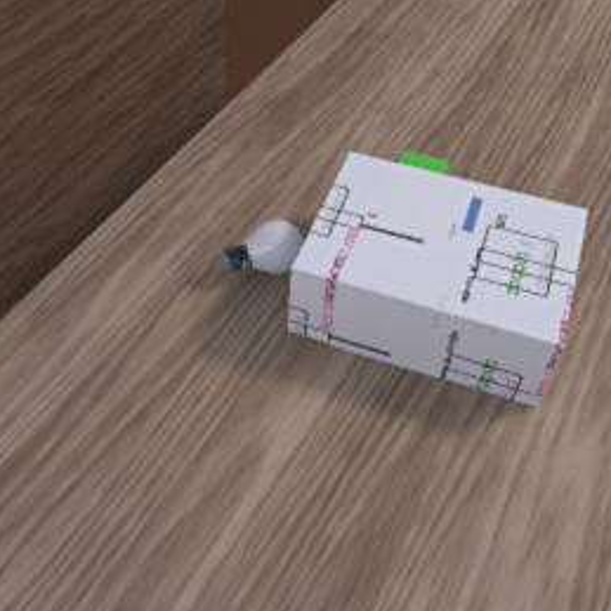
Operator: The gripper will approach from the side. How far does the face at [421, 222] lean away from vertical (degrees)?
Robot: 90
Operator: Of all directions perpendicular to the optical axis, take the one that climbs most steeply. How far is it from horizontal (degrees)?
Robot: 41
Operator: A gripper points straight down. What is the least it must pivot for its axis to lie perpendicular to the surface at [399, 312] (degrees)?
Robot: 89
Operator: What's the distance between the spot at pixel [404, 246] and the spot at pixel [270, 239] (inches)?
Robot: 4
